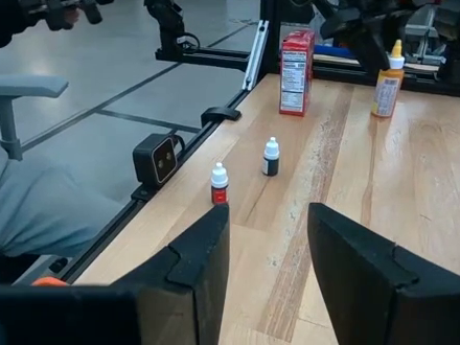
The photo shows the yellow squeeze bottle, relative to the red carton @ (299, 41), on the right.
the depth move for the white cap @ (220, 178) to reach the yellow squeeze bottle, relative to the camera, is farther
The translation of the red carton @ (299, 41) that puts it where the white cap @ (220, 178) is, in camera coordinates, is 4.4 inches left, 7.7 inches down and 5.7 inches back.
